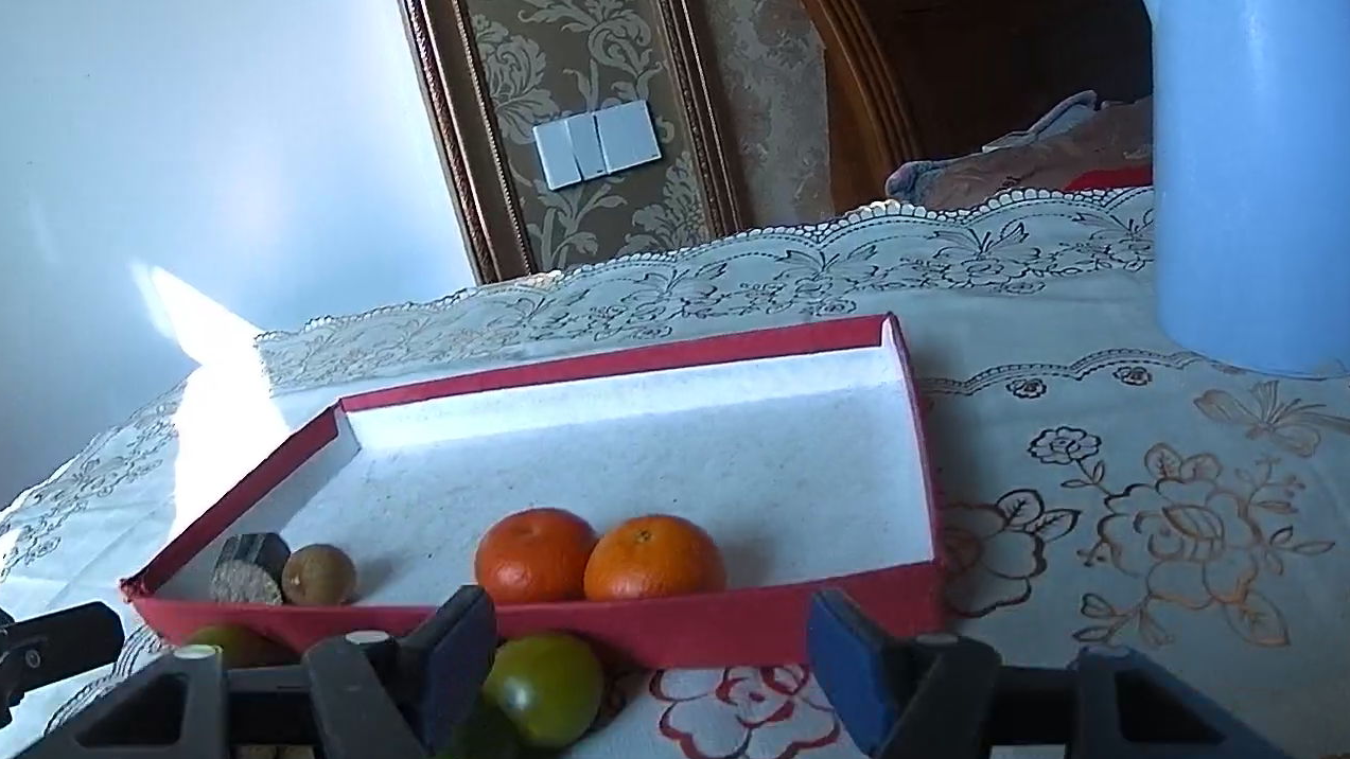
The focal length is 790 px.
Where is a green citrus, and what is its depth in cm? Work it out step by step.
Position in the image: (548, 690)
Opposite edges: (512, 639), (587, 732)
Apparent span = sqrt((587 - 512)^2 + (732 - 639)^2) = 119 px
Real span ≈ 3.3 cm
Depth = focal length * real span / apparent span = 790 * 3.3 / 119 = 21.9 cm
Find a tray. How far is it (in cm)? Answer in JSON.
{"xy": [726, 632], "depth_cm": 21.0}
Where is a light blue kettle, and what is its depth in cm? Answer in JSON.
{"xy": [1279, 139], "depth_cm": 24.6}
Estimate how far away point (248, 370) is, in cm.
72.5
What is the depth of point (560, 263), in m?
1.042
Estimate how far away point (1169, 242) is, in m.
0.326
